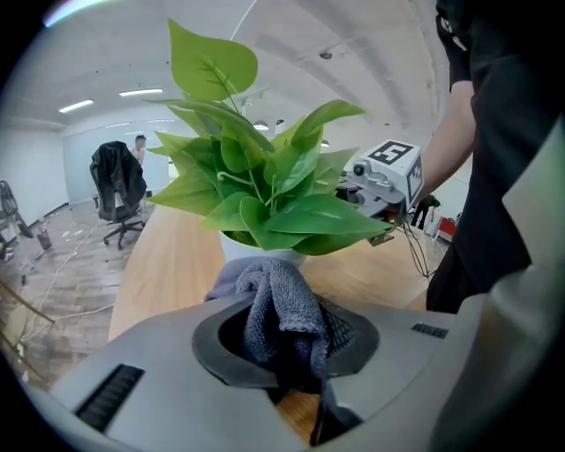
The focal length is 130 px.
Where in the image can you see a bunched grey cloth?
(282, 305)

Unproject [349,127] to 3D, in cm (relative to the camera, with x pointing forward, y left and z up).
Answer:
(486.1, -306.9, 447.7)

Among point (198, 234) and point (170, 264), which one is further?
point (198, 234)

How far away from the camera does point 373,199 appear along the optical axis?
5.91 inches

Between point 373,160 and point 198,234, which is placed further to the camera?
point 198,234

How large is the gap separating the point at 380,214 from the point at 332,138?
7258mm

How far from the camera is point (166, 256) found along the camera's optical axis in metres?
0.20

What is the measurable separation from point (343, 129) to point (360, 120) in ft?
2.88

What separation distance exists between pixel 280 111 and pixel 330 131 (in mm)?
2609

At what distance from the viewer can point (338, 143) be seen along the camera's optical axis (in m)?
5.52

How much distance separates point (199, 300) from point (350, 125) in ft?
23.95

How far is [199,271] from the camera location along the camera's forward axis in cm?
19.2

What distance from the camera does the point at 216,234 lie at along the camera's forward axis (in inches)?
11.92

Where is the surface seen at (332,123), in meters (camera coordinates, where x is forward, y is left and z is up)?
(5.127, -2.390, 4.839)

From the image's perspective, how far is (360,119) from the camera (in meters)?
4.28

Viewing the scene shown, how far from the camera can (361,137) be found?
4780 mm

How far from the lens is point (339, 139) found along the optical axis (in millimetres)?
5399
